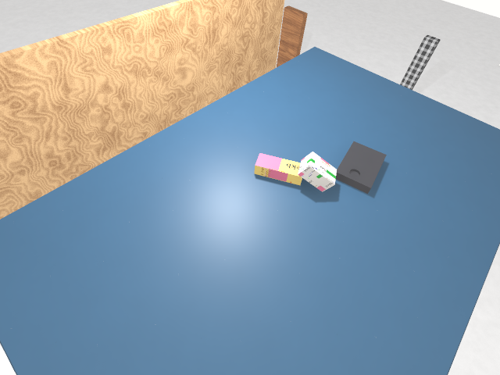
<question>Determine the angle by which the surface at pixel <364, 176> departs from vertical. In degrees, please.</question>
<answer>89 deg</answer>
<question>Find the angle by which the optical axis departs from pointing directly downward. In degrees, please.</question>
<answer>39 deg</answer>
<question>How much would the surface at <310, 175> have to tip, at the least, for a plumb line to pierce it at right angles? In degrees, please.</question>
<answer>90 deg</answer>
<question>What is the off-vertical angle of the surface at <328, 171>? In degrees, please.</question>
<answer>60 deg</answer>
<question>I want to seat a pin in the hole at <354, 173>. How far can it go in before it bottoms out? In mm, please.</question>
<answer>6 mm</answer>
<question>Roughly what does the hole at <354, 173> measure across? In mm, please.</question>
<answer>25 mm</answer>
